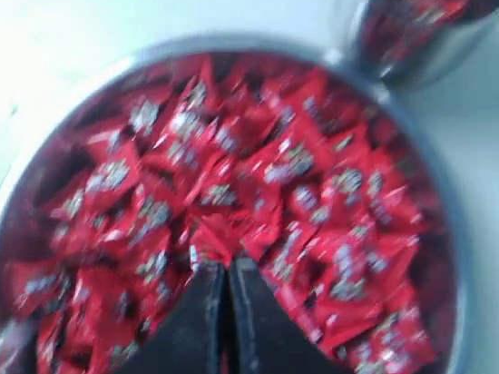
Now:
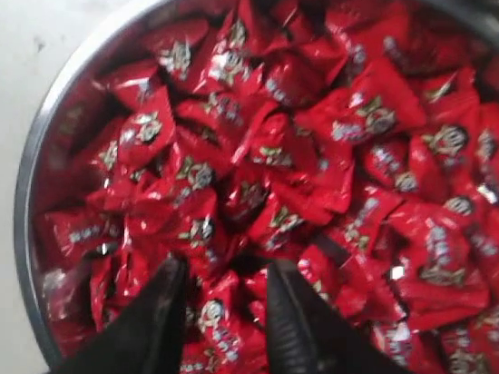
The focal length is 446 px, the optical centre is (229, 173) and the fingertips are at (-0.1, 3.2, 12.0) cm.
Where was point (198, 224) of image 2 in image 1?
[153, 259]
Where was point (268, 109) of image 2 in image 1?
[217, 157]
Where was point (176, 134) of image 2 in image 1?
[141, 176]
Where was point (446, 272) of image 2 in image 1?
[350, 284]
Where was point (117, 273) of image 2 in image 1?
[68, 322]
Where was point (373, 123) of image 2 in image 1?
[296, 164]
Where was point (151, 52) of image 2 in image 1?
[122, 110]
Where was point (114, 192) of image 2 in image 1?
[76, 236]
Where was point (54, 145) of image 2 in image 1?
[24, 192]
